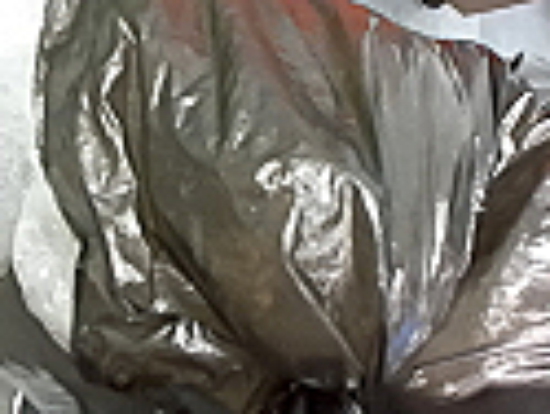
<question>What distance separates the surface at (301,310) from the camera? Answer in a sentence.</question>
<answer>The camera sees the surface at (301,310) at a depth of 12.2 cm.</answer>
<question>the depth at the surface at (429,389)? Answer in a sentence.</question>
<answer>Looking through the camera, the surface at (429,389) is about 12.4 cm away.</answer>
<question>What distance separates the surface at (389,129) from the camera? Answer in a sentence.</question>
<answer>From the lens, the surface at (389,129) is about 13.0 cm away.</answer>
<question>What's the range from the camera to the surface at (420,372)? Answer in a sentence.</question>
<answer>The depth of the surface at (420,372) is 12.5 cm.</answer>
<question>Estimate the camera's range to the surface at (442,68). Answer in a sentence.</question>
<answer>The z-distance from the camera to the surface at (442,68) is 14.0 cm.</answer>
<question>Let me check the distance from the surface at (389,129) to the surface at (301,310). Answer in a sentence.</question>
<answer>Going straight from the surface at (389,129) to the surface at (301,310) covers 6.4 cm.</answer>
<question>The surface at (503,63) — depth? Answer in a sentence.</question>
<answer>The z-distance from the camera to the surface at (503,63) is 16.0 cm.</answer>
